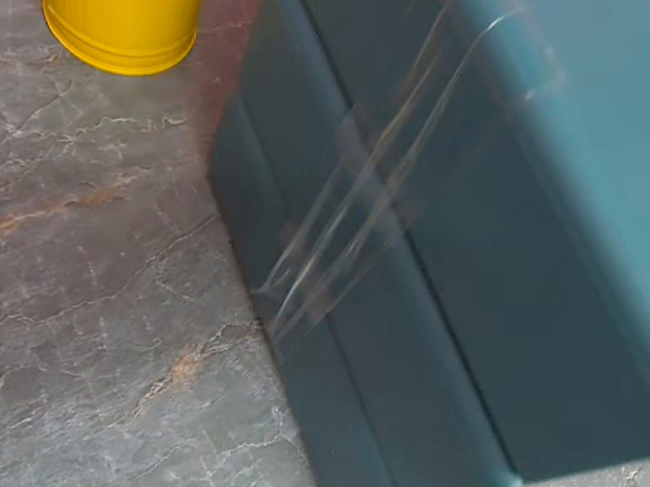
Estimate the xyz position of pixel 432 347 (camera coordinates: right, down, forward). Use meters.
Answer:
(0.037, 0.033, 0.209)

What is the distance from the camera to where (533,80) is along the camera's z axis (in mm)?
158

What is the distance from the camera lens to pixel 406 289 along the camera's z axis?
213mm

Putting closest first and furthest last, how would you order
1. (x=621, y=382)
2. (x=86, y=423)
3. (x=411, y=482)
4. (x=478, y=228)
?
(x=621, y=382)
(x=478, y=228)
(x=411, y=482)
(x=86, y=423)

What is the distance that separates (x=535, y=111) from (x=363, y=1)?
0.255ft

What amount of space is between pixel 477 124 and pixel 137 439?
0.218m

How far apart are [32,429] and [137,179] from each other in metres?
0.133

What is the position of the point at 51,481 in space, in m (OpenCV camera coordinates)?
(-0.119, 0.097, 0.279)

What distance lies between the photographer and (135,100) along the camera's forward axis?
37.2cm

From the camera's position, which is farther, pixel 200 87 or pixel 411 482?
pixel 200 87

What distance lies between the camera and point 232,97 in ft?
1.010

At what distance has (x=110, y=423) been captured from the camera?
11.69 inches

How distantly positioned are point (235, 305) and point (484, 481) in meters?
0.179

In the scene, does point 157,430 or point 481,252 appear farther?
point 157,430

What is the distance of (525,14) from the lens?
16.7 centimetres

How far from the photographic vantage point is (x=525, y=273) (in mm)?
167

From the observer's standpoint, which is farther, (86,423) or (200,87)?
(200,87)

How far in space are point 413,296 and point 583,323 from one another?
6.7 centimetres

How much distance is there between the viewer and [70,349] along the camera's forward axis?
304mm

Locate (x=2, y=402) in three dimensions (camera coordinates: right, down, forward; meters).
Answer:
(-0.144, 0.066, 0.285)

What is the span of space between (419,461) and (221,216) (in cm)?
18.6

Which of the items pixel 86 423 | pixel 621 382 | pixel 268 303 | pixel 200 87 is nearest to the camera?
pixel 621 382

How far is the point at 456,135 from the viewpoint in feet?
0.584
